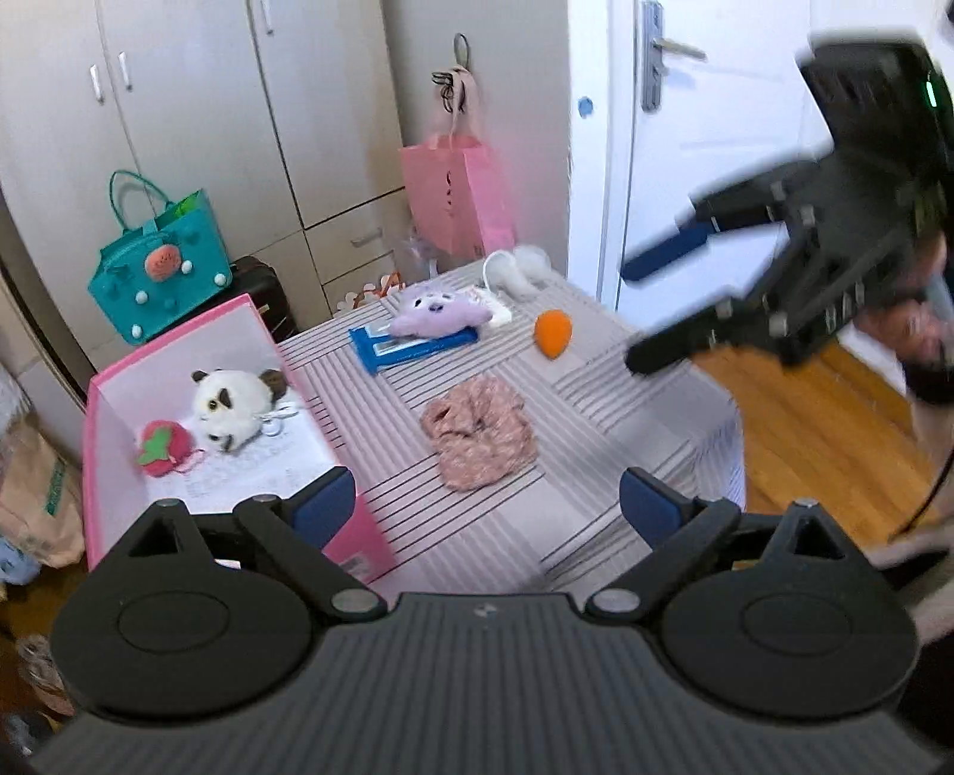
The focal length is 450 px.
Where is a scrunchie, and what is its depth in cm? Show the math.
Pixel: (480, 431)
Opposite edges: (433, 449), (526, 414)
Size in the image = √((526 − 433)² + (449 − 414)²) = 99 px
True size ≈ 8.3 cm
Distance = focal length × true size ÷ size in the image = 450 × 8.3 ÷ 99 = 37.7 cm
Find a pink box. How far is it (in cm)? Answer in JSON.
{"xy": [179, 333], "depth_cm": 37.4}
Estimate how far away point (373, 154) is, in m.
1.113
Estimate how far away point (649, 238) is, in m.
0.898
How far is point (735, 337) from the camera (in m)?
0.144
